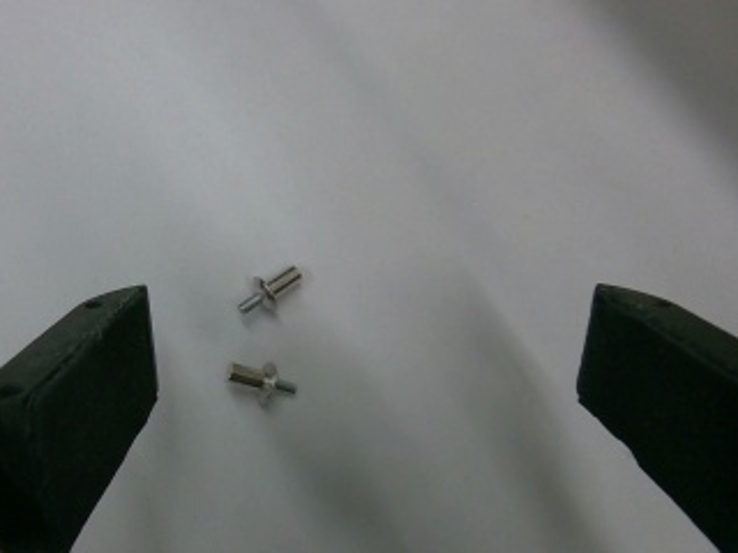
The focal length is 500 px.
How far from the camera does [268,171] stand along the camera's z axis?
12.9cm

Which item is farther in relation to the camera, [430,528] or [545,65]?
[545,65]

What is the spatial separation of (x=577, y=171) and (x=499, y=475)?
0.08 m

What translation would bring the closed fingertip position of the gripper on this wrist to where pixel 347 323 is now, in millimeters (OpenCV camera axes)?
(-4, 5, 10)

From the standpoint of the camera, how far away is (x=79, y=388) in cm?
6.6

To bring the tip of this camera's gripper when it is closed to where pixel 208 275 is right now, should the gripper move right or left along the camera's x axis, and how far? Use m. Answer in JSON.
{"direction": "left", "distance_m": 0.039}

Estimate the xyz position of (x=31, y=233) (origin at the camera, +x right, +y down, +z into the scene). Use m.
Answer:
(-0.085, -0.011, 0.119)

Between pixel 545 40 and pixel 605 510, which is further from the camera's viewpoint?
pixel 545 40

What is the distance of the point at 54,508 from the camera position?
2.35 inches

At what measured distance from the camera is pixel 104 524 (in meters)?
0.11

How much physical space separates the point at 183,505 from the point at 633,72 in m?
0.16

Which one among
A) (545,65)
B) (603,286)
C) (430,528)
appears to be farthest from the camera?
(545,65)

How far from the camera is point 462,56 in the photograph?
0.14 m

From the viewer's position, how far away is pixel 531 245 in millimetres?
132

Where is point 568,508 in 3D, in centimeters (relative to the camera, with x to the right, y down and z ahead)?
(4.6, 5.3, 11.9)

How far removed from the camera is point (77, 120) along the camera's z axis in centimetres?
12.6

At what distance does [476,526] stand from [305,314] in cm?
6.2

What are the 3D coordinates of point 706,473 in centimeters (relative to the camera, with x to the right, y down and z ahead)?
(4.6, 2.7, 7.3)

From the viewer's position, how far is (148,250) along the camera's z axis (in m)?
0.12

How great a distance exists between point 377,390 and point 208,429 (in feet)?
0.13

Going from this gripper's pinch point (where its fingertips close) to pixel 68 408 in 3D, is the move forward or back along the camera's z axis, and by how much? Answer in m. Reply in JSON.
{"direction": "back", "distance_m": 0.049}

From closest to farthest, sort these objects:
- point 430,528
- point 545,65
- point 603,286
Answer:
point 603,286, point 430,528, point 545,65

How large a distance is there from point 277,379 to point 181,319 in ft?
0.09

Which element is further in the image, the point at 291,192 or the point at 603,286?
the point at 291,192

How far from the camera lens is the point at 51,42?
130mm

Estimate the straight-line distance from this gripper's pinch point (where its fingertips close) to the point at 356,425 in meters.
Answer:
0.03

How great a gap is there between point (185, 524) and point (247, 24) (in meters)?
0.13
